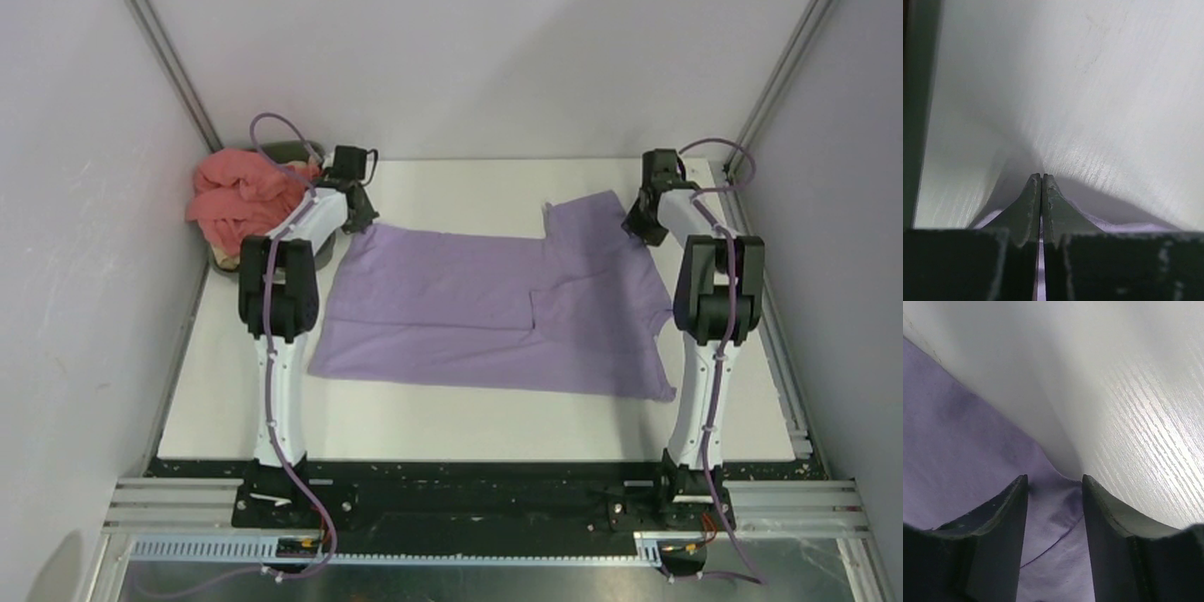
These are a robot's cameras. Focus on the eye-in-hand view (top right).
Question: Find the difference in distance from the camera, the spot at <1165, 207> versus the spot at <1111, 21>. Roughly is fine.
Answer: Just about 32 mm.

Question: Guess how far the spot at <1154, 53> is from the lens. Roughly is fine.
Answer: Somewhere near 151 mm.

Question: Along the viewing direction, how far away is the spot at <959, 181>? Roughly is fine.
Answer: It's roughly 154 mm from the lens.

